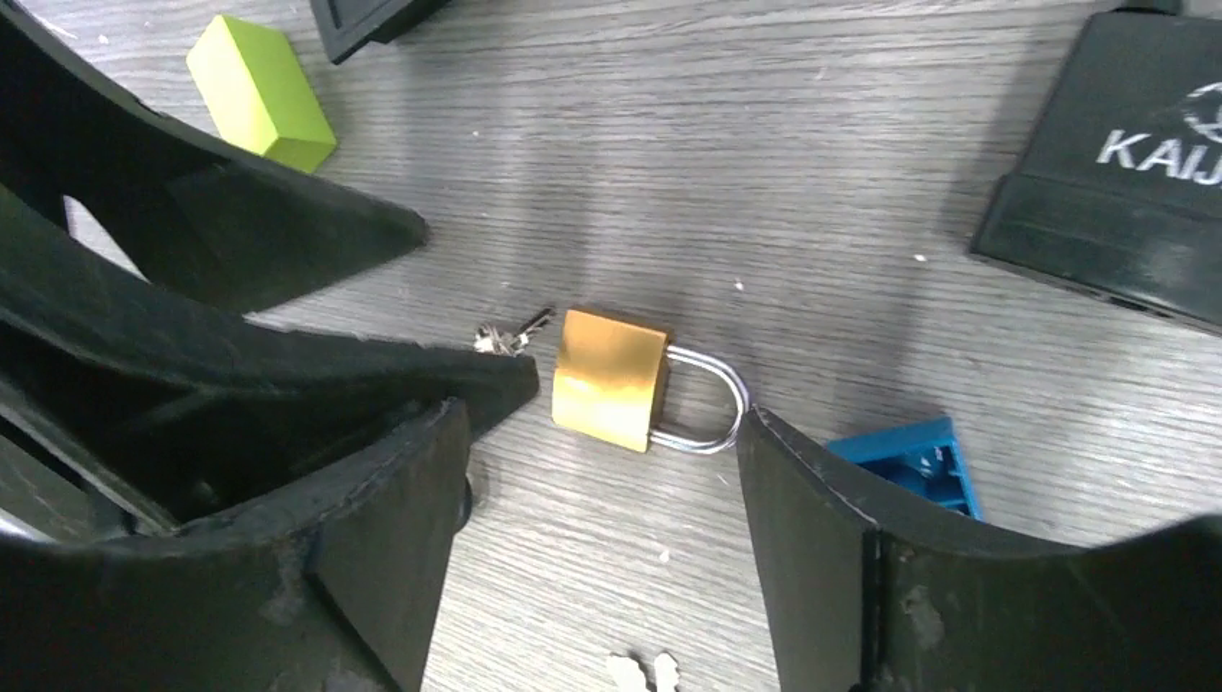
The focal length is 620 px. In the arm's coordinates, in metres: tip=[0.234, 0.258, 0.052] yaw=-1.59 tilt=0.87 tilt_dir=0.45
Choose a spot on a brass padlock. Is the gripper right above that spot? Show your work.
Brass padlock: at (608, 385)
Going straight down, the gripper lands at: (647, 399)
Offset right in the image ≈ -0.012 m
Offset up in the image ≈ 0.003 m
Image right, in the arm's axes = (cos(yaw), sin(yaw)) = (cos(-1.59), sin(-1.59)) = (-0.019, -1.000)
Image up, in the arm's axes = (-sin(yaw), cos(yaw)) = (1.000, -0.019)
Move = offset right × image right + offset up × image up = -0.012 × (-0.019, -1.000) + 0.003 × (1.000, -0.019) = (0.003, 0.012) m
New position = tip + move = (0.234, 0.258) + (0.003, 0.012) = (0.237, 0.270) m
Length of the move = √(0.003² + 0.012²) = 0.012 m
Lined up (within 0.02 m)? 0.012 < 0.02, so yes
